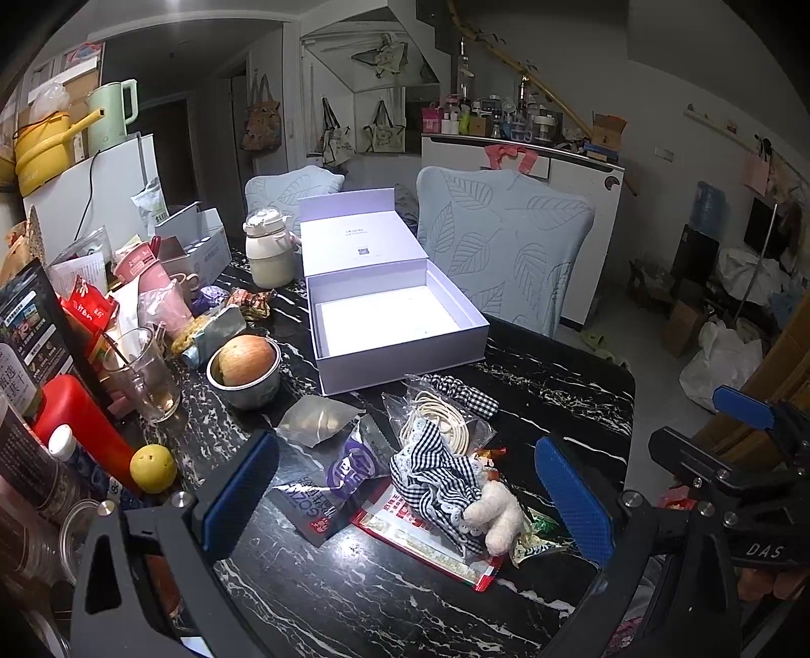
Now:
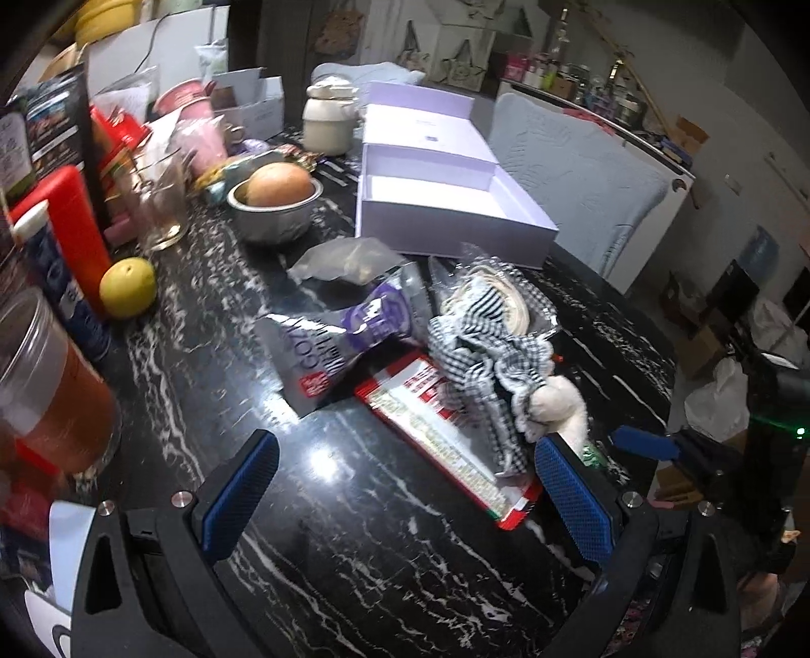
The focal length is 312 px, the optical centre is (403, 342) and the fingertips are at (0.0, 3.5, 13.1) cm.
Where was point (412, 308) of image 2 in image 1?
[375, 450]
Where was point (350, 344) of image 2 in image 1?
[336, 496]
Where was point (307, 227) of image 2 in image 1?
[278, 385]
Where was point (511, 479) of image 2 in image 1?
[474, 557]
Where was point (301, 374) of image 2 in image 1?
[309, 520]
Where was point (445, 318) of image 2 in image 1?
[399, 456]
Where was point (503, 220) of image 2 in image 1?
[435, 337]
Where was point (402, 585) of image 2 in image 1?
[415, 640]
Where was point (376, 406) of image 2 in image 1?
[368, 528]
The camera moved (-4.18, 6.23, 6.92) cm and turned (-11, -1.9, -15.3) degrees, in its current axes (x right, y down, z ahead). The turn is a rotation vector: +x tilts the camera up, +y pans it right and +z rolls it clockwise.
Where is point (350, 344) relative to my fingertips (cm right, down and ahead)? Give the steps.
Match in image 1: (336, 496)
Lens distortion: too large to triangulate
Depth ≈ 18.5 cm
Right of the camera = (x − centre x) × depth ÷ focal length = (350 − 403) × 18.5 ÷ 312 = -3.1 cm
Down from the camera = (y − centre y) × depth ÷ focal length = (344 − 342) × 18.5 ÷ 312 = 0.1 cm
From the fingertips = (right, down, depth) − fingertips = (-3.1, 0.1, 18.5) − (0.0, 3.5, 13.1) = (-3.1, -3.4, 5.4) cm
Between the fingers? no
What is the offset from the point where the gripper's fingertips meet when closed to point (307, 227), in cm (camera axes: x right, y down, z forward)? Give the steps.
Match in image 1: (278, 385)
Lens distortion: too large to triangulate
Depth ≈ 30.0 cm
Right of the camera ≈ -10.2 cm
Down from the camera ≈ -12.1 cm
From the fingertips = (right, down, depth) − fingertips = (-10.2, -12.1, 30.0) − (0.0, 3.5, 13.1) = (-10.2, -15.6, 16.9) cm
Between the fingers? no
